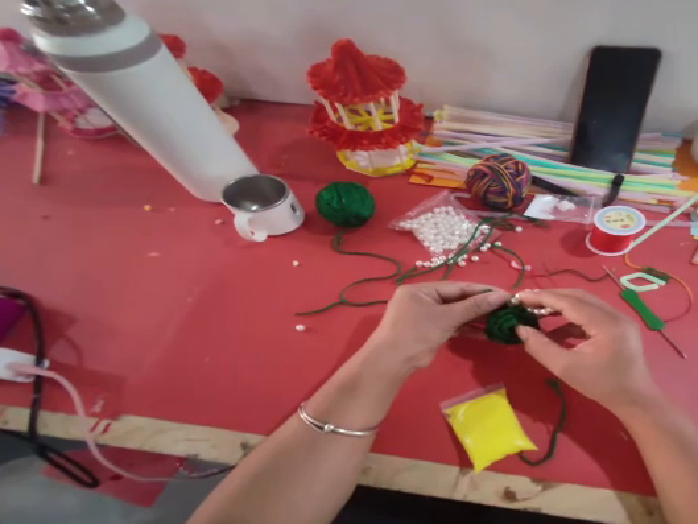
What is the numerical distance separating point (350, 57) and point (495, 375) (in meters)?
0.414

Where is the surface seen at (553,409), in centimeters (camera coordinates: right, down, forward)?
(17.0, 16.5, 30.3)

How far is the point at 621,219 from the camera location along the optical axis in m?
0.377

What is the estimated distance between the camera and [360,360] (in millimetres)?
310

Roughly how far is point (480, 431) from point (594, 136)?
0.453 meters

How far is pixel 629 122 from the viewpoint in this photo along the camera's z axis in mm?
446

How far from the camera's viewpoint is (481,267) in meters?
0.428

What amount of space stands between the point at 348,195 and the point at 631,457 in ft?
1.394

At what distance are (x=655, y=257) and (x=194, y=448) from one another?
506 mm

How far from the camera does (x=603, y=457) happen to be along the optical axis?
0.265 metres

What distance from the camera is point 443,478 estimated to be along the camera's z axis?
297 mm

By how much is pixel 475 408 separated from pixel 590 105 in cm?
45.6

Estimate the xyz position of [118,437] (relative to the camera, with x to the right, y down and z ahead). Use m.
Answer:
(-0.189, 0.203, 0.407)

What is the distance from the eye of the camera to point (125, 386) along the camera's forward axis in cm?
43.7

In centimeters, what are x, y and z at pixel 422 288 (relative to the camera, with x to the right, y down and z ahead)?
(6.1, 2.8, 34.6)

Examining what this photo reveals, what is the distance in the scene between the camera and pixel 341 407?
0.997 feet

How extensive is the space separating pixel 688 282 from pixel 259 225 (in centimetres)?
46.7

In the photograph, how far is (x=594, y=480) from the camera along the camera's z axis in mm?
257
